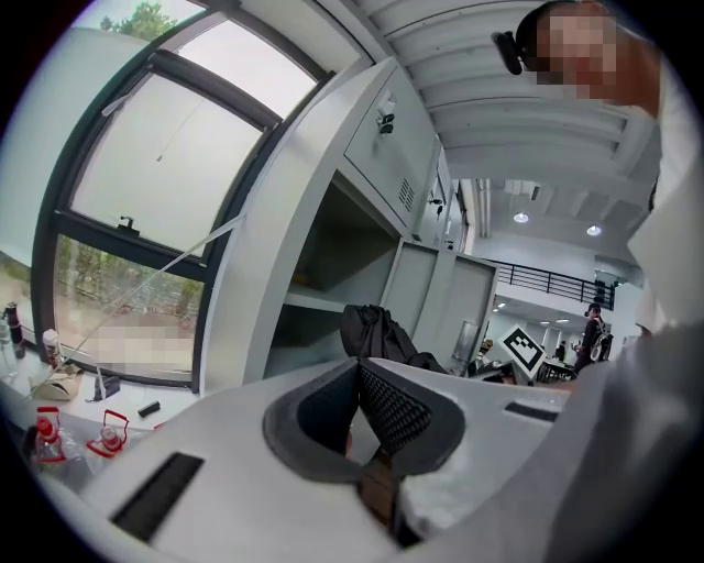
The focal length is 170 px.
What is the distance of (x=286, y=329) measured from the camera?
2.114 ft

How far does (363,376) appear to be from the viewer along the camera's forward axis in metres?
0.10

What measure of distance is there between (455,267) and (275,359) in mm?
521

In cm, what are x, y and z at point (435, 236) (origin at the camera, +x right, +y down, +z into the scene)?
(30.1, -15.3, 57.2)

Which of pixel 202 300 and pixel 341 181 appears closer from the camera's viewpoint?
pixel 341 181

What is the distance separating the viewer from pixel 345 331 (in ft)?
0.69

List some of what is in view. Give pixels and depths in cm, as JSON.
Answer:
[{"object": "umbrella", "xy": [376, 329], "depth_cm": 20.0}]

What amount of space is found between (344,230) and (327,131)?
35.7 centimetres

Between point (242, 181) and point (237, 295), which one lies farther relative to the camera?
point (242, 181)

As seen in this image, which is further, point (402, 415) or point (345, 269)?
point (345, 269)

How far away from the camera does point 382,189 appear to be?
314mm

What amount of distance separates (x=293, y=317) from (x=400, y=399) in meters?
0.65

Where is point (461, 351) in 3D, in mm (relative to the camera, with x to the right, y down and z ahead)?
(247, 169, 326)

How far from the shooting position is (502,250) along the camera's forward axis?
14.578 feet

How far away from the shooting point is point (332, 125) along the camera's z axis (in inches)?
8.98

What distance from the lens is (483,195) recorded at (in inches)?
150.78

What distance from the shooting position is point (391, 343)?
0.19m

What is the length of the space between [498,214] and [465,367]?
6.39m
